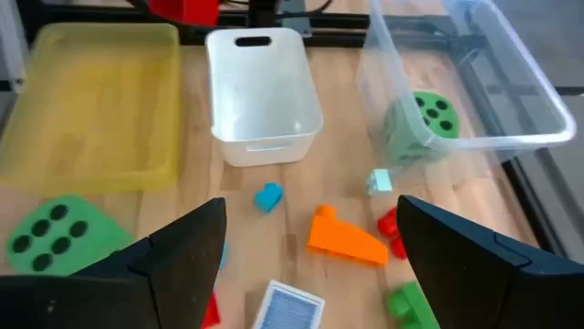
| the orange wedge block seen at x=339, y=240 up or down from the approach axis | down |
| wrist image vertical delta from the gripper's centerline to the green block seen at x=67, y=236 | down 109mm |
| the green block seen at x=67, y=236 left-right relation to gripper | left |
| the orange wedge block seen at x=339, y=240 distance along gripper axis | 203mm |
